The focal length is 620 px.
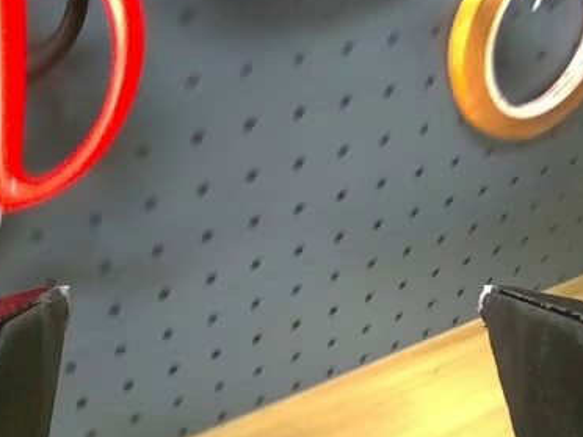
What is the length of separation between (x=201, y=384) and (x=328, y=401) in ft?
0.27

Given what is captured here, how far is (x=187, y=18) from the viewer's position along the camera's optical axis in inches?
9.06

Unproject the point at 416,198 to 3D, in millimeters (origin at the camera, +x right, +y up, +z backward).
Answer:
(66, 10, -339)

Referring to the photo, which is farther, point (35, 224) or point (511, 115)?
point (511, 115)

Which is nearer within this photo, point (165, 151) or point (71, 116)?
point (71, 116)

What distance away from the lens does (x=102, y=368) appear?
286mm

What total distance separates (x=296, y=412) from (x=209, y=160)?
0.17m

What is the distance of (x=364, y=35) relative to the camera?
27.5cm

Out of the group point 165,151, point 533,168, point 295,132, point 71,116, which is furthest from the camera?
point 533,168

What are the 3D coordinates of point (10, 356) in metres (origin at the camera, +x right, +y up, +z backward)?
(-0.036, -0.018, -0.074)

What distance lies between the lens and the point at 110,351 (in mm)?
284

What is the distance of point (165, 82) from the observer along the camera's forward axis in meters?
0.24

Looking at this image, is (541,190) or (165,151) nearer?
(165,151)

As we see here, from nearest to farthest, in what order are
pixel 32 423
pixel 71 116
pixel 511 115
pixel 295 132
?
1. pixel 32 423
2. pixel 71 116
3. pixel 295 132
4. pixel 511 115

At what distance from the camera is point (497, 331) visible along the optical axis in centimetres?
10.8

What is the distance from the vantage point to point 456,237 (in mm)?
372

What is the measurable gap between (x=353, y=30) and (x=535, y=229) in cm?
20.7

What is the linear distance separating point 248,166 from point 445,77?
0.356 ft

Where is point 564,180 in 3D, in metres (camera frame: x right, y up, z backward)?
(0.167, 0.023, -0.398)

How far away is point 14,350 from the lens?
0.250ft

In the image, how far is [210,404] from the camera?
1.094ft

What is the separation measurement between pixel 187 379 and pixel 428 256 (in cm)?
15.6

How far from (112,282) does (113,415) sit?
0.08m
